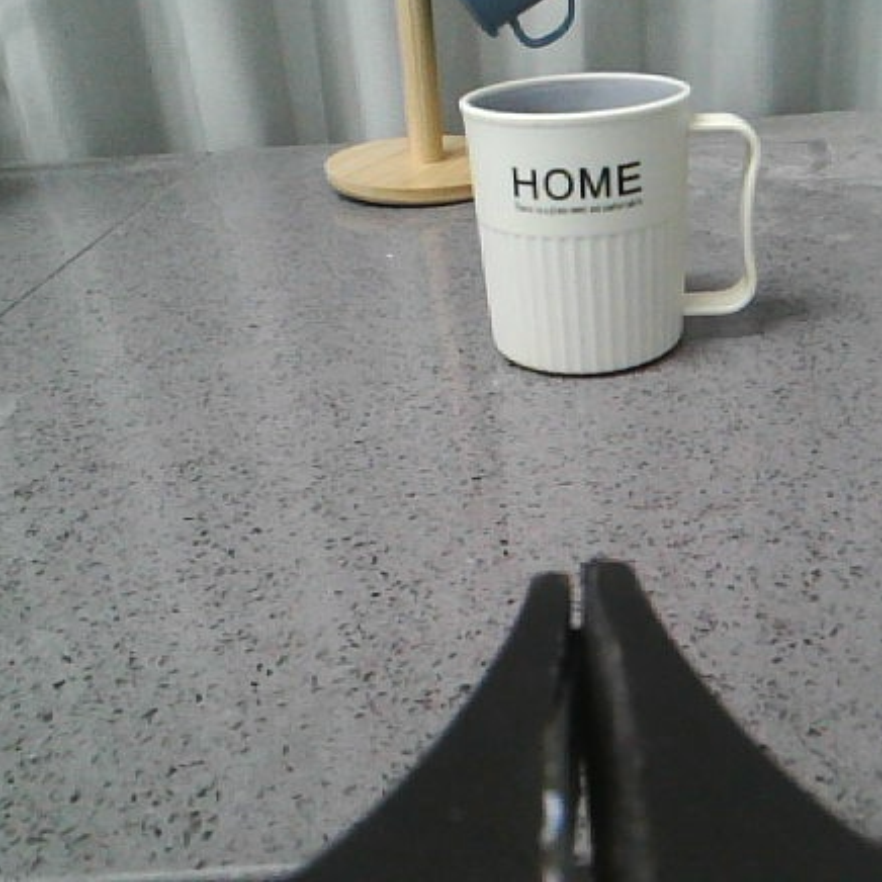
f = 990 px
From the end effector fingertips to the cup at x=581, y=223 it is 226 millimetres.
